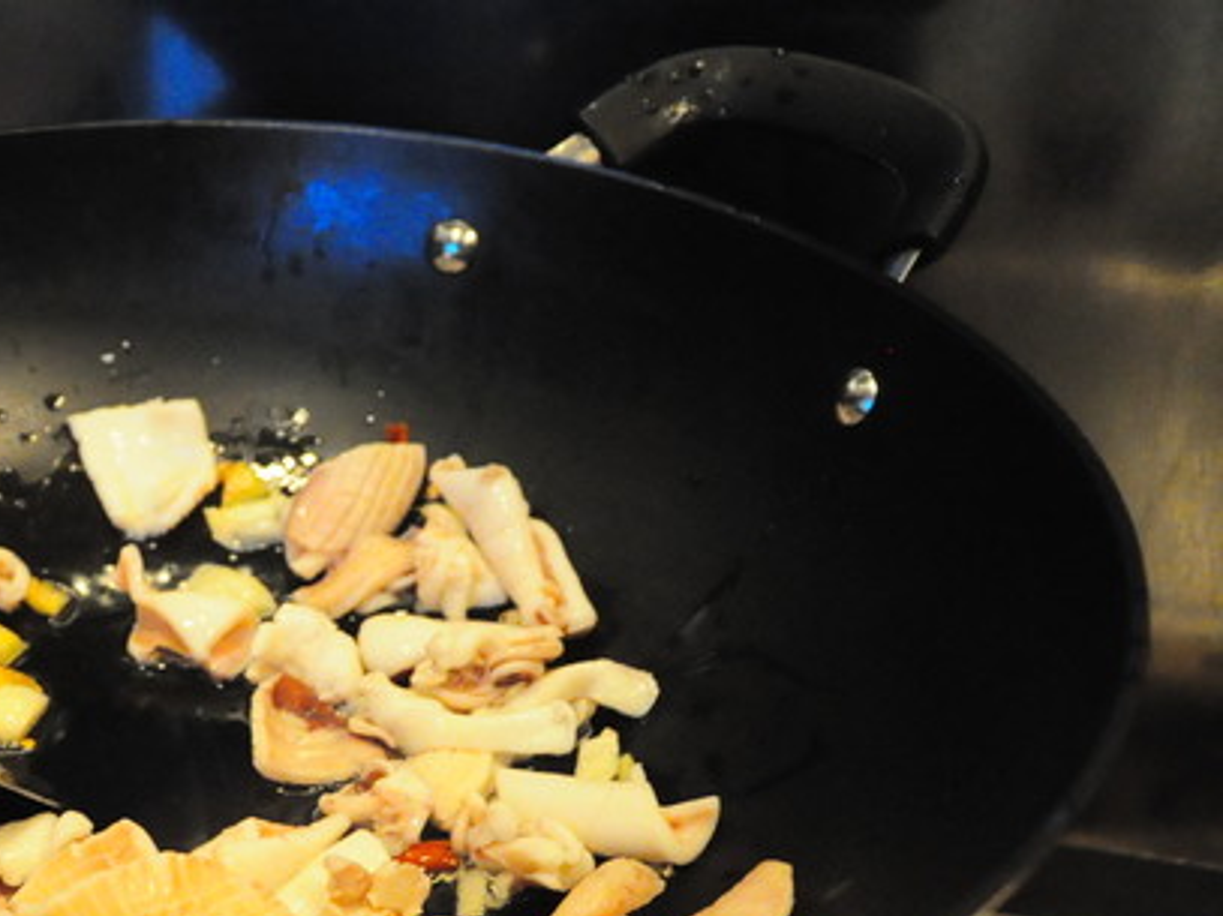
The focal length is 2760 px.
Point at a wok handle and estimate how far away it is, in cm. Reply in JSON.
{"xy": [809, 115], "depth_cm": 58.0}
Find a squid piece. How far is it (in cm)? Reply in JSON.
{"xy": [145, 914], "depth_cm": 50.4}
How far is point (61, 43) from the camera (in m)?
0.64
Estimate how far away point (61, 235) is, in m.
0.62
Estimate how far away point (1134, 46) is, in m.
0.60
